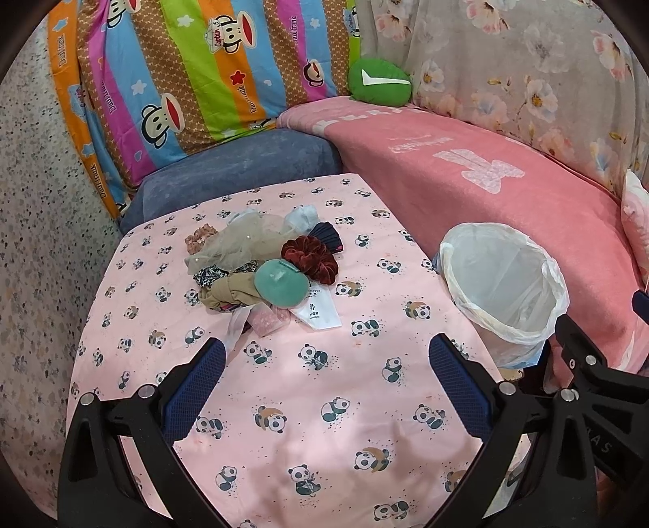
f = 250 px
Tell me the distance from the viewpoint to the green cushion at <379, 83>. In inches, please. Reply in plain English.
Looking through the camera, the green cushion at <379, 83> is about 41.4 inches away.
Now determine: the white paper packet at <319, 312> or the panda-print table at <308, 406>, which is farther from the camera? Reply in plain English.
Comparing the panda-print table at <308, 406> and the white paper packet at <319, 312>, the more distant object is the white paper packet.
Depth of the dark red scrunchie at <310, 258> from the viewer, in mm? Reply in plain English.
Seen from the camera, the dark red scrunchie at <310, 258> lies at a depth of 330 millimetres.
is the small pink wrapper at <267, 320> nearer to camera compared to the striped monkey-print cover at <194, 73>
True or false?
true
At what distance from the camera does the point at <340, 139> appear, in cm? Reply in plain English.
Relative to the camera, the point at <340, 139> sits at a depth of 79.6 centimetres.
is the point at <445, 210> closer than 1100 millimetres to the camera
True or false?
true
